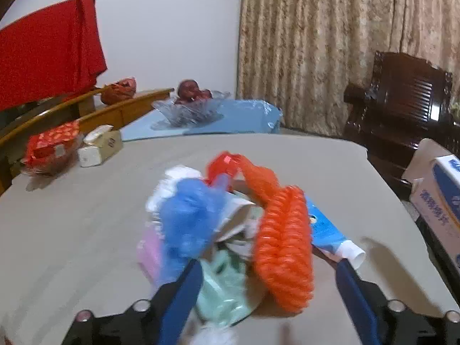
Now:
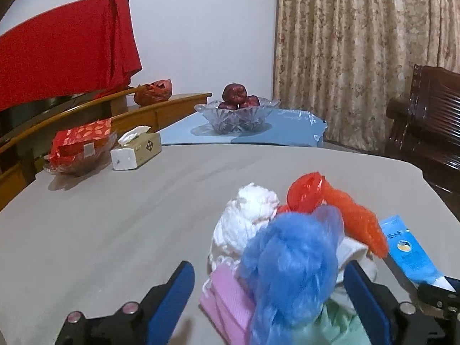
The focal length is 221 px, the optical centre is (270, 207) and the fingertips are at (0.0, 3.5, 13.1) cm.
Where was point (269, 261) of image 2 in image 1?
[167, 212]
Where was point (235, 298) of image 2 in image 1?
[156, 247]
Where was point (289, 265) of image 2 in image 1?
[177, 213]
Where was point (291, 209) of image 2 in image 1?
[207, 181]
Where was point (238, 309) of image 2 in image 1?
[157, 254]
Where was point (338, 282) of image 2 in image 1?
[235, 234]
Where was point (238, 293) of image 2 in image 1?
[158, 244]
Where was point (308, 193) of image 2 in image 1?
[218, 167]
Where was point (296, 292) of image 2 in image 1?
[181, 232]
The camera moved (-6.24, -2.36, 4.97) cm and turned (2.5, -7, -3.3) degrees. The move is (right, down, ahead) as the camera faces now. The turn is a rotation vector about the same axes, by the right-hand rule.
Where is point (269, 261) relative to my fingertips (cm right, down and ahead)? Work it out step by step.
Match in image 1: (167, 212)
Lens distortion: too large to triangulate
Estimated depth ≈ 11.4 cm
Right of the camera = (x − centre x) × depth / focal length = (269 − 270) × 11.4 / 221 = -0.1 cm
Down from the camera = (y − centre y) × depth / focal length = (261 − 207) × 11.4 / 221 = 2.8 cm
From the fingertips = (right, down, depth) − fingertips = (-0.1, 2.8, 11.4) − (0.0, 3.5, 13.1) = (-0.1, -0.7, -1.7) cm
If I closed now, would that point be between the fingertips? maybe
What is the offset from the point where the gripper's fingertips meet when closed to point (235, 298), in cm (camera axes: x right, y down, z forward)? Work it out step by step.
Match in image 1: (156, 247)
Lens distortion: too large to triangulate
Estimated depth ≈ 14.8 cm
Right of the camera ≈ -2.5 cm
Down from the camera ≈ 6.5 cm
From the fingertips = (right, down, depth) − fingertips = (-2.5, 6.5, 14.8) − (0.0, 3.5, 13.1) = (-2.5, 3.0, 1.7) cm
If I closed now, would that point be between the fingertips? no
